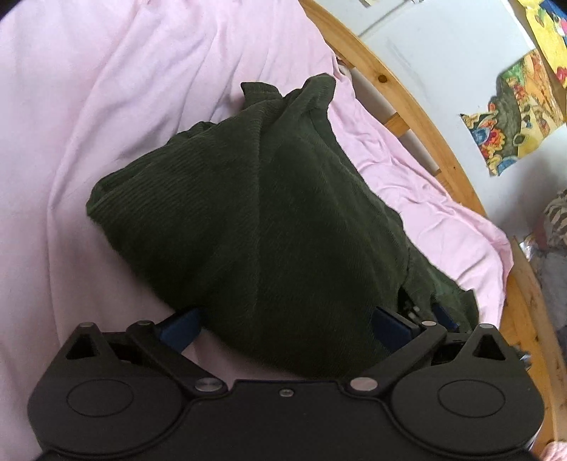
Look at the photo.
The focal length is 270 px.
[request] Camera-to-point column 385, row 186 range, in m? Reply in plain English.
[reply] Looks like 0.456m.
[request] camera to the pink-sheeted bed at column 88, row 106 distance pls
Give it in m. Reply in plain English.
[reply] 0.128m from the camera.
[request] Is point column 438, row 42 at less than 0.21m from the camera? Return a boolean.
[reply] False
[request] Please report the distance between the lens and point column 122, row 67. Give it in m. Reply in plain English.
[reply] The depth is 0.141m.
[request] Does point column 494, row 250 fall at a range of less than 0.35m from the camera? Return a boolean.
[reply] False
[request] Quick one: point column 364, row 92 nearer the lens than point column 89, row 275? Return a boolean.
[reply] False
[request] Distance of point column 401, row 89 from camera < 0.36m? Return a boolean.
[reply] False
